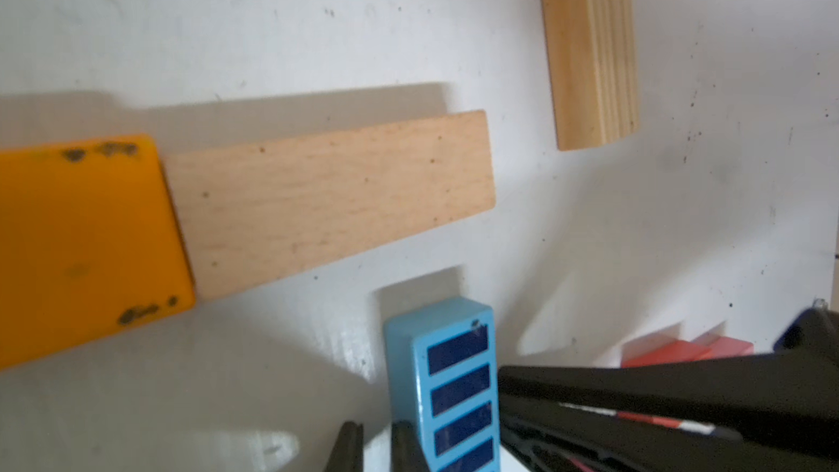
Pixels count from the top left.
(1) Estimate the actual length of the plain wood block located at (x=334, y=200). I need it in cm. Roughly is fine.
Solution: 7 centimeters
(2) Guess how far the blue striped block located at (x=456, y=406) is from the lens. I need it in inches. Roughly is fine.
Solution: 4 inches
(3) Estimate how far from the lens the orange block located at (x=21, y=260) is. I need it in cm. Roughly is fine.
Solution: 5 centimeters
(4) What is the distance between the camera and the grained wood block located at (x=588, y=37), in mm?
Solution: 110 millimeters
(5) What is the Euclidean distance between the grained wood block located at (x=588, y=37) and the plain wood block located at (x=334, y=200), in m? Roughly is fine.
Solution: 0.10 meters
